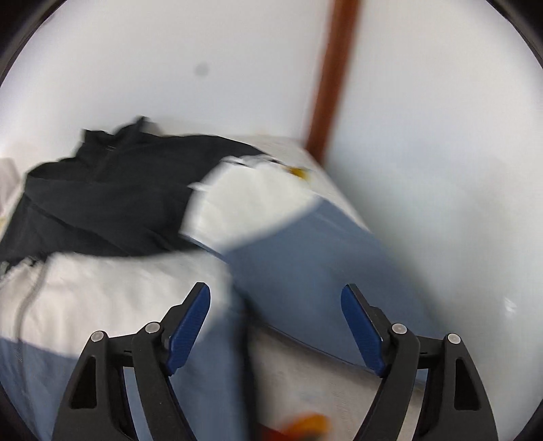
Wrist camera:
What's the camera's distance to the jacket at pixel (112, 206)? Approximately 24.6 centimeters.
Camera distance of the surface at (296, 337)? Approximately 16.3 centimeters.
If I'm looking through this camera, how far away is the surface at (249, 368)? Approximately 14.4 centimeters.
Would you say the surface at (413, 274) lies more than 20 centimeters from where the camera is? Yes.
